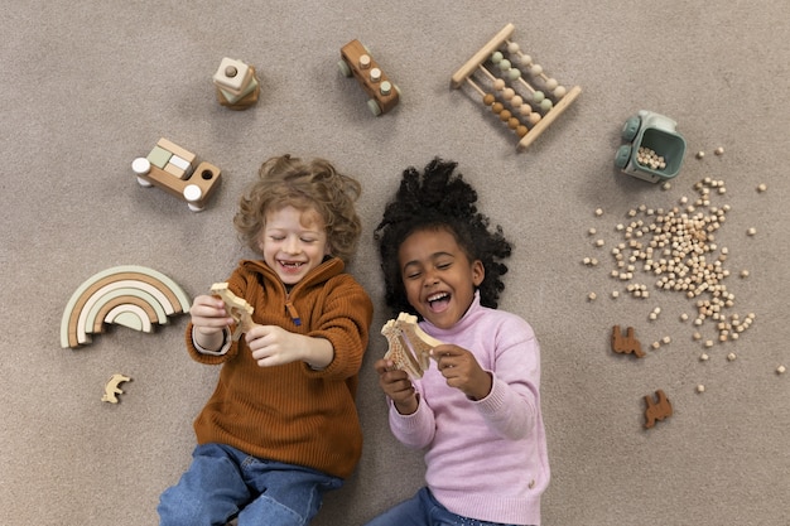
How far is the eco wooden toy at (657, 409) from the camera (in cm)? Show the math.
Endpoints: (656, 390), (655, 425)
Actual size ~ 7.2 cm
Size in pixels = sqrt((656 - 655)**2 + (425 - 390)**2) = 35 px
Focal length ~ 620 px
Distance from the camera = focal length * actual size / size in pixels = 620 * 7.2 / 35 = 127.5 cm
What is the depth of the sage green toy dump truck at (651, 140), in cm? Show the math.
Endpoints: (661, 114), (642, 180)
Actual size ~ 14.7 cm
Size in pixels = sqrt((661 - 642)**2 + (180 - 114)**2) = 69 px
Distance from the camera = focal length * actual size / size in pixels = 620 * 14.7 / 69 = 132.1 cm
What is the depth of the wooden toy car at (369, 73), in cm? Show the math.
Endpoints: (342, 46), (391, 109)
Actual size ~ 17.4 cm
Size in pixels = sqrt((391 - 342)**2 + (109 - 46)**2) = 80 px
Distance from the camera = focal length * actual size / size in pixels = 620 * 17.4 / 80 = 134.8 cm
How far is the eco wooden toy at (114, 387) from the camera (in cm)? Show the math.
Endpoints: (123, 374), (107, 403)
Actual size ~ 7.0 cm
Size in pixels = sqrt((123 - 107)**2 + (403 - 374)**2) = 33 px
Distance from the camera = focal length * actual size / size in pixels = 620 * 7.0 / 33 = 131.5 cm
